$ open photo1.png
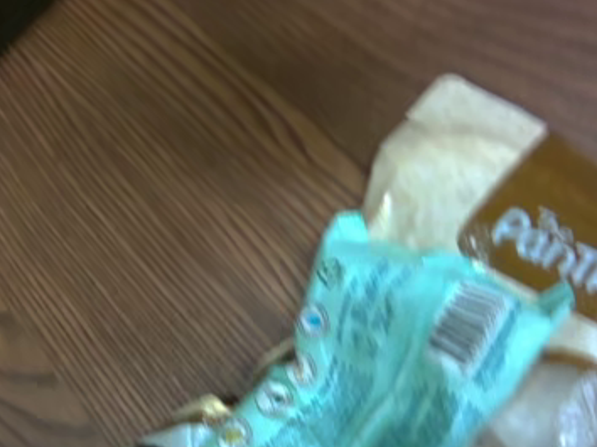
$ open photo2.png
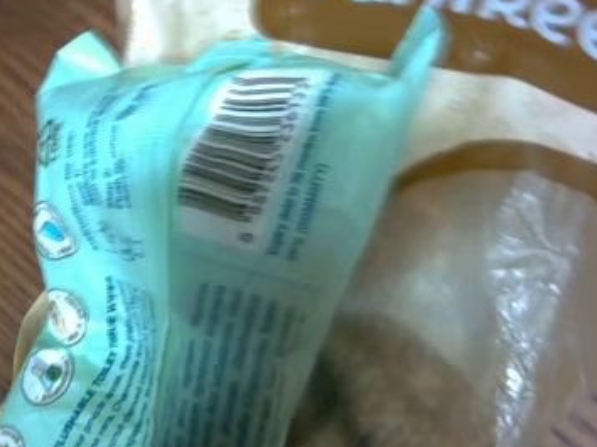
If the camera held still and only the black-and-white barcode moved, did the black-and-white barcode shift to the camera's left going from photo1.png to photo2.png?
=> yes
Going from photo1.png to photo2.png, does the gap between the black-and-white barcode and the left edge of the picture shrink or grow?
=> shrink
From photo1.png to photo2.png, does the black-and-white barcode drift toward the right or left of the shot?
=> left
